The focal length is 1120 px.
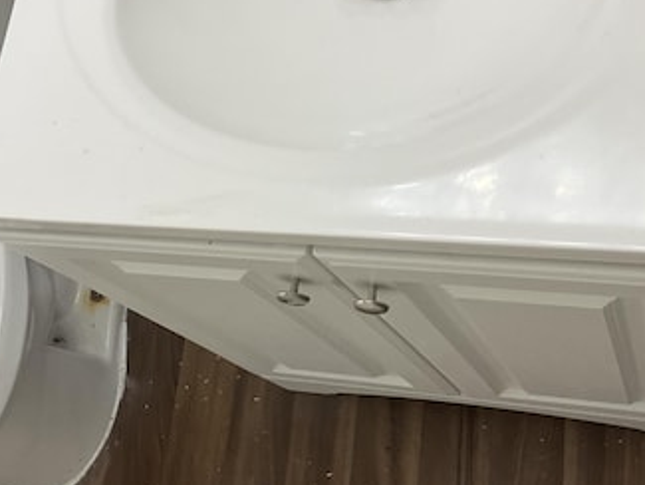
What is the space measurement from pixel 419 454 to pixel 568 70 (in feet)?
2.93

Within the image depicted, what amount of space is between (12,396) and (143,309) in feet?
1.50

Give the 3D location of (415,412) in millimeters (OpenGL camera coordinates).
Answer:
(131, -239, -1607)

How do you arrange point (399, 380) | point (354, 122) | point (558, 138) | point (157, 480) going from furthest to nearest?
point (157, 480), point (399, 380), point (354, 122), point (558, 138)

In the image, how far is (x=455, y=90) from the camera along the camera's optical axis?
92cm

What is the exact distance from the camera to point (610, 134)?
77 cm

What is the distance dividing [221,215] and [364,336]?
375 mm

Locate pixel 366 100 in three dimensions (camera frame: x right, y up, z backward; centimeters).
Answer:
(4, 12, -95)

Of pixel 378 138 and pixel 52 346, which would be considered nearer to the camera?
pixel 378 138

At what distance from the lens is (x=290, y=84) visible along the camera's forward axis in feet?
3.17

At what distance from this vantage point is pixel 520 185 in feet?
2.55

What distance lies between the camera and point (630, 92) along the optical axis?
774 millimetres

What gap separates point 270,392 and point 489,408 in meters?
0.32

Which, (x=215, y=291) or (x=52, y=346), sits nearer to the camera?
(x=215, y=291)

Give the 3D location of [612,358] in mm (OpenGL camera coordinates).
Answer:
(272, -108, -1071)

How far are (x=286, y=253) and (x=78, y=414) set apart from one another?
3.03 feet

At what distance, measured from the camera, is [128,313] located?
178 centimetres

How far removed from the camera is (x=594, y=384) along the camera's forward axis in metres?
1.20

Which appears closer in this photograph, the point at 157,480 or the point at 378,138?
the point at 378,138

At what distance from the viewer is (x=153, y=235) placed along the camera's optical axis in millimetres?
877

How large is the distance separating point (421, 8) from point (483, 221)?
0.27m

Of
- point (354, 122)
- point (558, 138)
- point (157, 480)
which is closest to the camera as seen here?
point (558, 138)

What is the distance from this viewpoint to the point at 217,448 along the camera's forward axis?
167 cm
